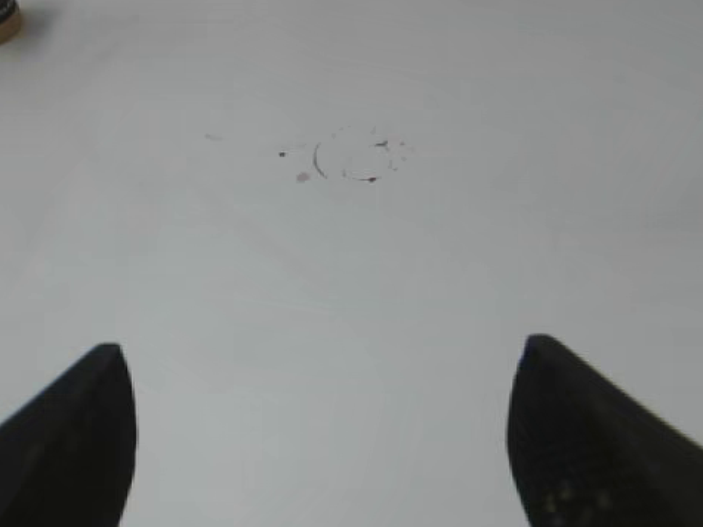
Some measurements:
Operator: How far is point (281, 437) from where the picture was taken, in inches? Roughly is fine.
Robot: Approximately 14 in.
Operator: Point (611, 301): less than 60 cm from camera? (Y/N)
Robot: Y
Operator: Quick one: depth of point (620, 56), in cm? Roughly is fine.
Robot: The depth is 47 cm.
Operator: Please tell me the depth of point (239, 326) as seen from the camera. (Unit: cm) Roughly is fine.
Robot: 38 cm.
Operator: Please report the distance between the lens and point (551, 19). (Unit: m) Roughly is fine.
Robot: 0.50 m, roughly.
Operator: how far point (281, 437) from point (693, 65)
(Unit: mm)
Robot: Estimated: 341 mm.
